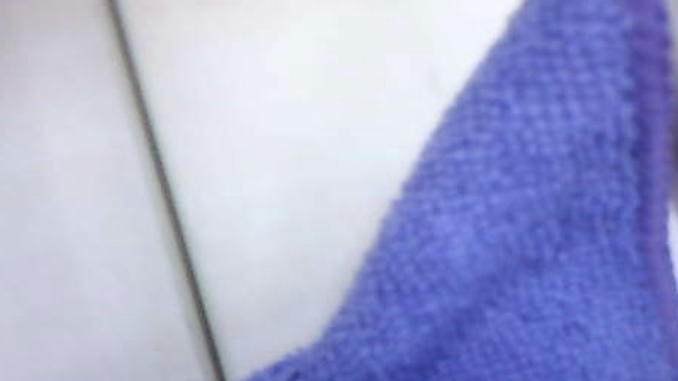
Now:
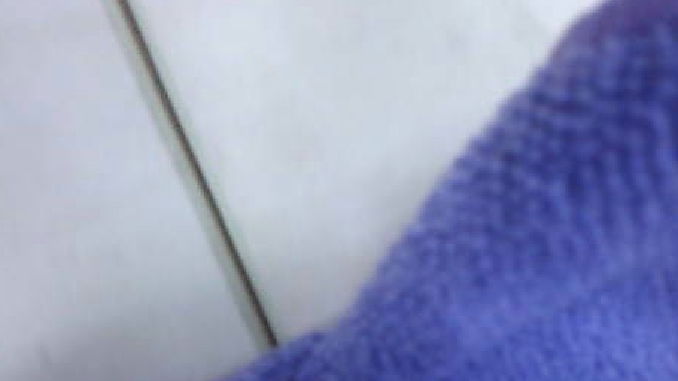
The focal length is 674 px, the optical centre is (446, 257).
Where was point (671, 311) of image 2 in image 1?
moved
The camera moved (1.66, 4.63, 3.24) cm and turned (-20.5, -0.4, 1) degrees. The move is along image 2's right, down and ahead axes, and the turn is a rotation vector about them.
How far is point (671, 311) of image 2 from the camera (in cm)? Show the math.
Match in image 1: it moved, so can't triangulate
Estimated depth ≈ 9.1 cm
